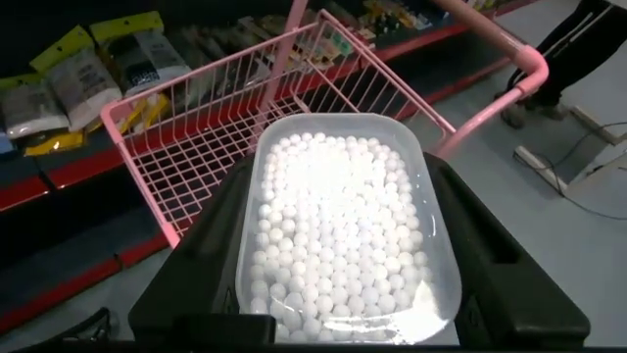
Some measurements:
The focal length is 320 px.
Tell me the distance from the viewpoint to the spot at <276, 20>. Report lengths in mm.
approx. 1001 mm

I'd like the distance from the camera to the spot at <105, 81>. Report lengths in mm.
approx. 681 mm

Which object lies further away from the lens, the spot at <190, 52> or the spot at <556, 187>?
the spot at <556, 187>

